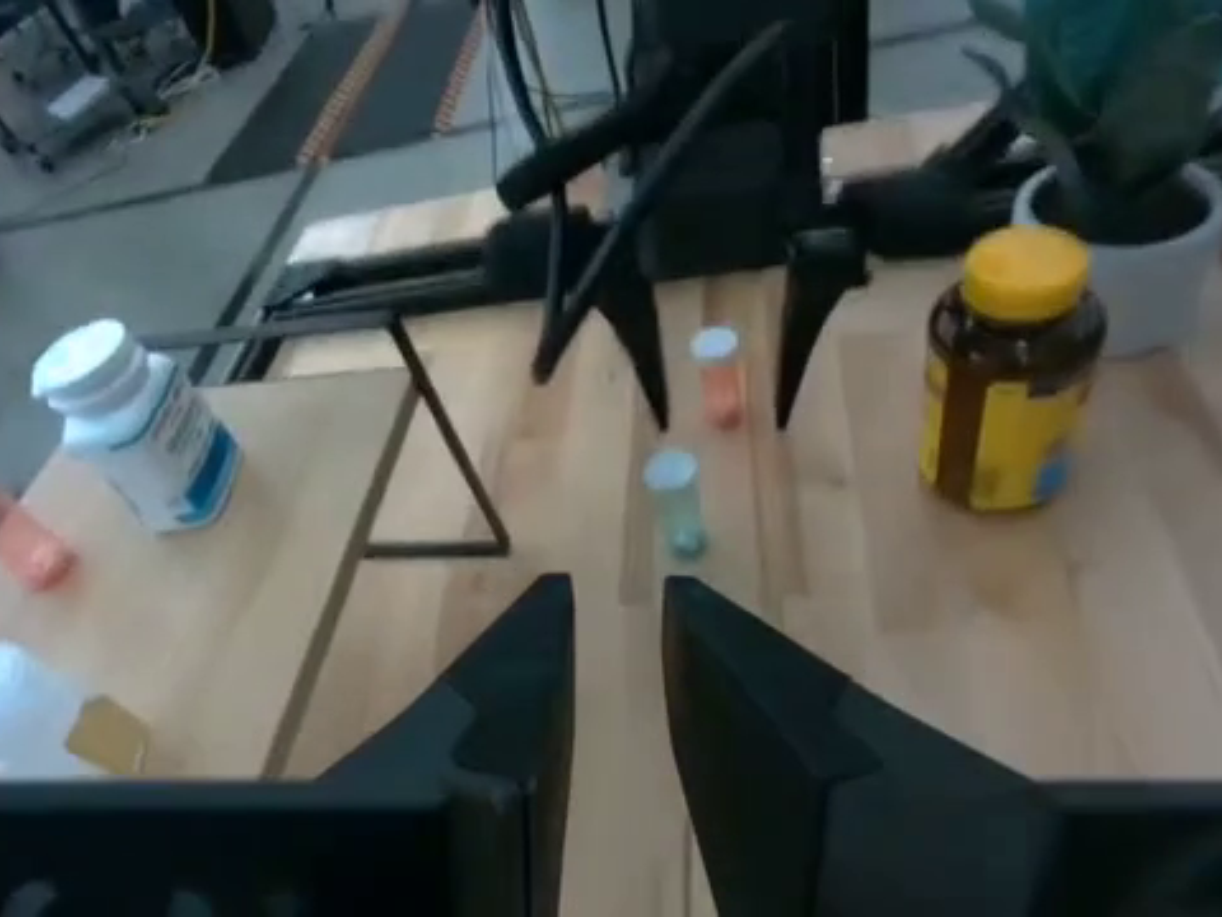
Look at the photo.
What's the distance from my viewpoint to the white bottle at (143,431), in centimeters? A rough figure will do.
32cm
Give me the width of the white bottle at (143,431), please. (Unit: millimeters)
49mm
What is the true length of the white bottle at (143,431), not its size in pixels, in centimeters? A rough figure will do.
9cm
